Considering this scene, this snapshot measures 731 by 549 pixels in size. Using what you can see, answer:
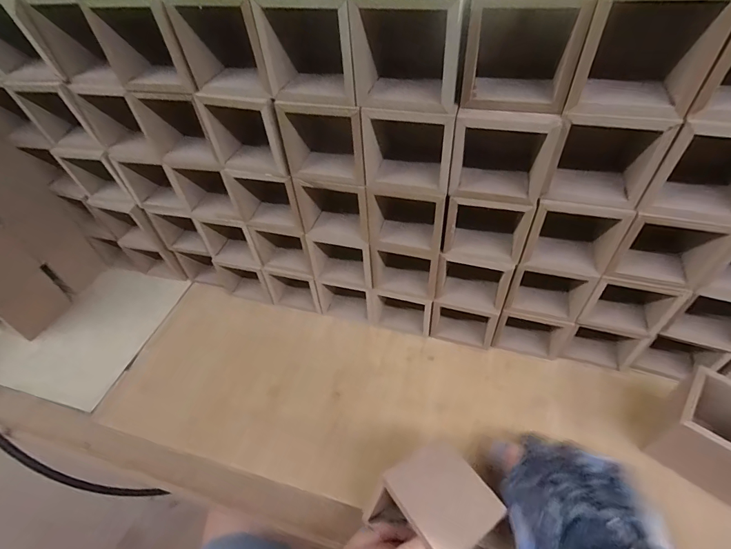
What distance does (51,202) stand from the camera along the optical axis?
0.433m

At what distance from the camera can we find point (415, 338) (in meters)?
0.419

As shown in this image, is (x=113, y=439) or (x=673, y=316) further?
(x=113, y=439)

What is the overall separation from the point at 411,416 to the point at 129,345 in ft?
1.028

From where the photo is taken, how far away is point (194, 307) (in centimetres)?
46.5

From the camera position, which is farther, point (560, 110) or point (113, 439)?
point (113, 439)

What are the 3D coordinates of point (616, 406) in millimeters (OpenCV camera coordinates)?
(228, 120, 355)

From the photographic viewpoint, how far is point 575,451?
293mm

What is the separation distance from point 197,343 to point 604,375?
16.39 inches

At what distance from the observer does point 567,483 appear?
266 millimetres

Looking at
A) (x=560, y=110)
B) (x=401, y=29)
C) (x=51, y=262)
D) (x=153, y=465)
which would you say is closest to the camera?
(x=560, y=110)

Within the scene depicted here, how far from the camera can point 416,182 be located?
28.3cm

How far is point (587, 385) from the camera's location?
370mm

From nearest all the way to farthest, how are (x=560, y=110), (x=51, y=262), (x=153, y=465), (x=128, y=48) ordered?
(x=560, y=110), (x=128, y=48), (x=153, y=465), (x=51, y=262)

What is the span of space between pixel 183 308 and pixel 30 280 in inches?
6.34

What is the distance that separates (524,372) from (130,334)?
0.425 metres

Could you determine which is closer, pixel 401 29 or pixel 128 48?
pixel 401 29

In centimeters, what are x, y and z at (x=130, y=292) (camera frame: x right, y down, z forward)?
(-29.0, 2.2, 48.3)

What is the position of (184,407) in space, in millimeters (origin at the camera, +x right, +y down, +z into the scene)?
(-174, 128, 375)

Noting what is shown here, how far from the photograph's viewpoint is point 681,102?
8.32 inches

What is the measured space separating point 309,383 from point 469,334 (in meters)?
0.176

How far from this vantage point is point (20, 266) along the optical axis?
0.419 m

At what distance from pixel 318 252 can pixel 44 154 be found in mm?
296
